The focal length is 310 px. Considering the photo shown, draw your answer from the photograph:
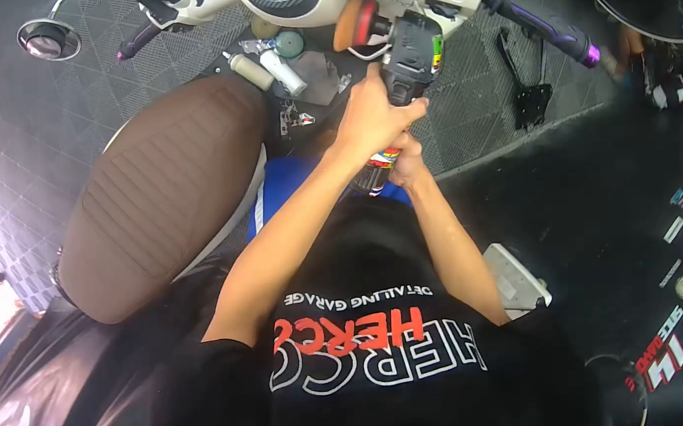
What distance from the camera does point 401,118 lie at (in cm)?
35.8

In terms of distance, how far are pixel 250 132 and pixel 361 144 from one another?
374mm

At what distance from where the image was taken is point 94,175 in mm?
526

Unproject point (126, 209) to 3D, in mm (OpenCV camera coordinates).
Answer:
(-478, 1, 556)

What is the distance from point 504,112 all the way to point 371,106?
4.169 ft

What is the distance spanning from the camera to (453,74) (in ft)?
4.049

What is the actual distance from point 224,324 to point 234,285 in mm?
49

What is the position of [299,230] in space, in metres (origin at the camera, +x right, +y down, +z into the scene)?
(-0.047, 0.020, 0.344)

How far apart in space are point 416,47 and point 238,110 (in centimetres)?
41.5

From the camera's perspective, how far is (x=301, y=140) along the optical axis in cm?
100.7

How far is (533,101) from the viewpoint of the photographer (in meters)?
1.237

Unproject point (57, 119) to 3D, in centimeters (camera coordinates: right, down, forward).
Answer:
(-163.2, -51.6, 110.8)

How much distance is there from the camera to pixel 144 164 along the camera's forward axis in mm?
551

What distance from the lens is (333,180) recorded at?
352mm

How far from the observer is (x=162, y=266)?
1.977ft

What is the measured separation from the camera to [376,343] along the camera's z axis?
26.6 cm

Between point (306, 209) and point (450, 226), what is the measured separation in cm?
22.9
